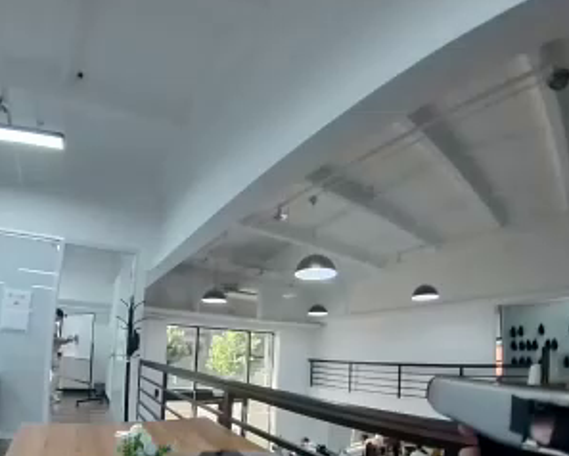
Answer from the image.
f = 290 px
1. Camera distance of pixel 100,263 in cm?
496 cm.
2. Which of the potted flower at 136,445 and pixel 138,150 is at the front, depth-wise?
The potted flower at 136,445.
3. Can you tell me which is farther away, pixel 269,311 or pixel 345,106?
Pixel 269,311.
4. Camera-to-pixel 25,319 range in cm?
233 cm.
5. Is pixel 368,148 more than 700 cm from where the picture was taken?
No.
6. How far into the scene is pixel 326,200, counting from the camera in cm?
503 cm.
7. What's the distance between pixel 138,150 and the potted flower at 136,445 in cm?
351 cm.
